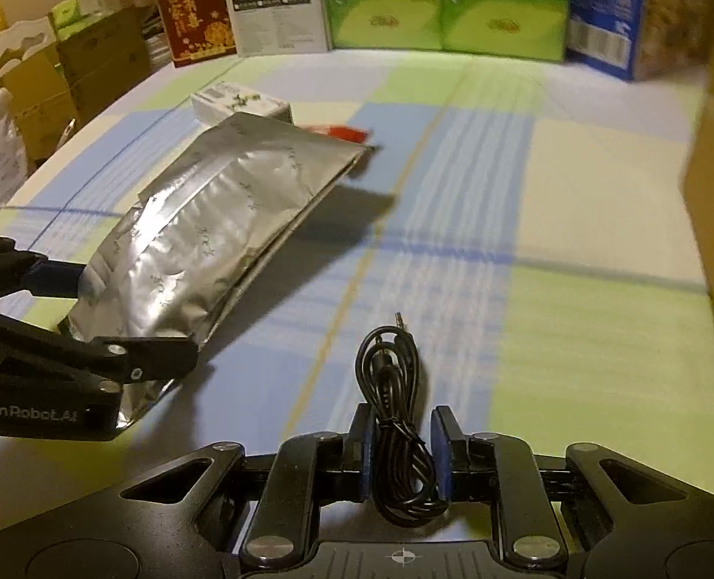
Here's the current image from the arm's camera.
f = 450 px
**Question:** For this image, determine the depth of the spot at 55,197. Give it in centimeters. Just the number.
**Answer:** 33.8

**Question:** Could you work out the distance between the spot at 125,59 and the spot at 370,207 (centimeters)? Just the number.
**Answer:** 114.3

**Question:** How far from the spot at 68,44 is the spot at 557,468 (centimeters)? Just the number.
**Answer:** 119.6

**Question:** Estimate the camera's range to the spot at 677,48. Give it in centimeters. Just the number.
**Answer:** 36.4

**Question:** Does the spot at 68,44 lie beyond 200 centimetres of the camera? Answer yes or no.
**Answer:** No.

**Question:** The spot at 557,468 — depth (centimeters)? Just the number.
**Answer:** 8.0

